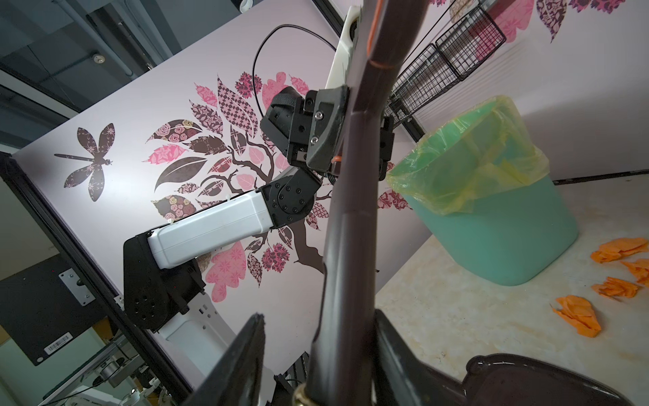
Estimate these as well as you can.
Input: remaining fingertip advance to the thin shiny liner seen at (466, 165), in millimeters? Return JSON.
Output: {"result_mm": 276}
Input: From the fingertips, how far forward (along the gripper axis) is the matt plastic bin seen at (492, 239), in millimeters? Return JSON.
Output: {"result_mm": 243}
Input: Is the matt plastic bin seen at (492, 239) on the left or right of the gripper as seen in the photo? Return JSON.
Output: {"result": "right"}
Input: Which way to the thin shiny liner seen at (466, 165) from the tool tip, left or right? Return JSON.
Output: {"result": "right"}
